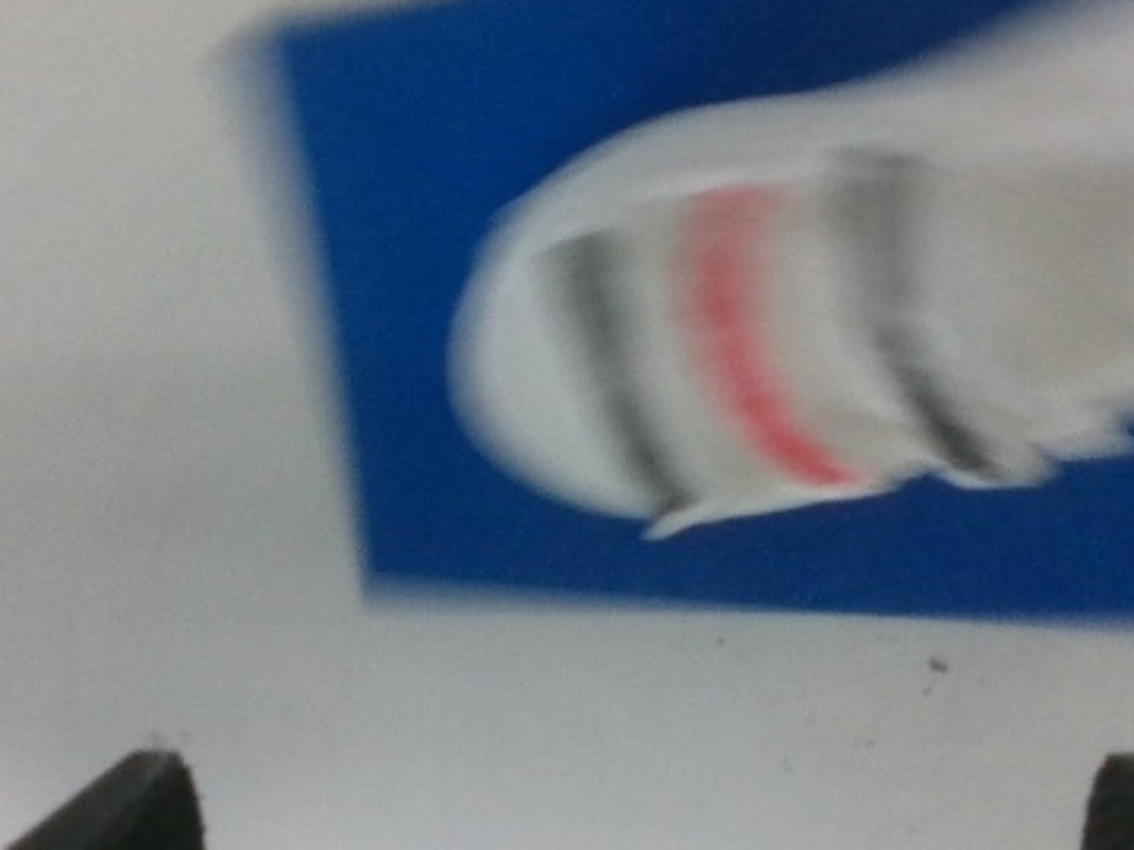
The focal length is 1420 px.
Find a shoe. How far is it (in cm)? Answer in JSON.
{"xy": [936, 244], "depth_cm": 18.6}
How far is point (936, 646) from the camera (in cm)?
22.8
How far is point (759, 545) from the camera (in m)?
0.231
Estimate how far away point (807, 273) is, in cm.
19.0
